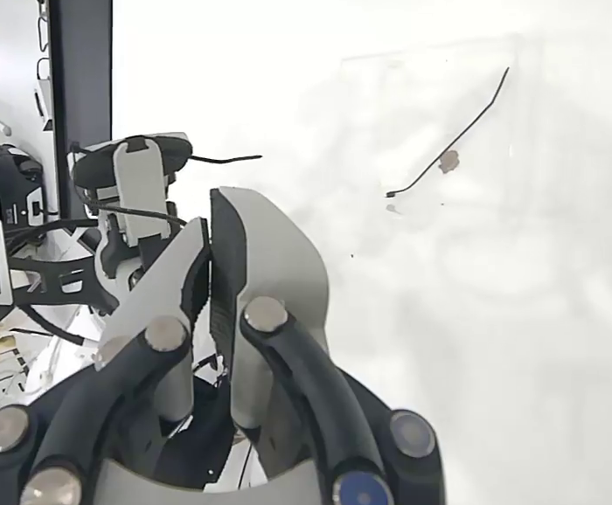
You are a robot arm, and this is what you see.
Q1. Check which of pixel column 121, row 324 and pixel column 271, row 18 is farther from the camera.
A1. The more distant is pixel column 271, row 18.

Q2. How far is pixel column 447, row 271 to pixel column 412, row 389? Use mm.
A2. The distance is about 95 mm.

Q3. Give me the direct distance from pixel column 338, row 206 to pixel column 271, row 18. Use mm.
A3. It's about 160 mm.

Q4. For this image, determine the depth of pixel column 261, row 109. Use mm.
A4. It's 347 mm away.

